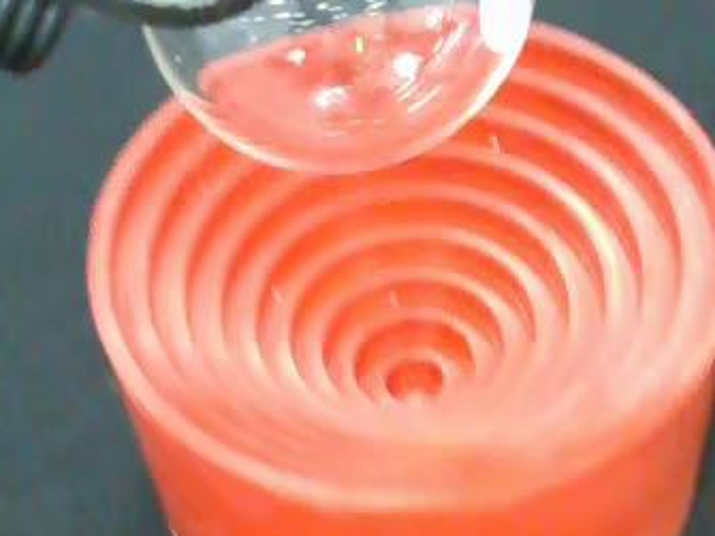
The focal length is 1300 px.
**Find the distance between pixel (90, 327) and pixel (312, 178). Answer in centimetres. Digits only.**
6.3

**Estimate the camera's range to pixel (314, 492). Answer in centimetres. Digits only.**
16.8

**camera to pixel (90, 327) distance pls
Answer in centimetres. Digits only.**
25.0

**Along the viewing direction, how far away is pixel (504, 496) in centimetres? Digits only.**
16.6

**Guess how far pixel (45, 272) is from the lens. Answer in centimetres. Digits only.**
26.0

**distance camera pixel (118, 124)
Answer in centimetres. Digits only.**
28.7

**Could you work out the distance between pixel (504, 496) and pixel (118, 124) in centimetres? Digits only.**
15.3

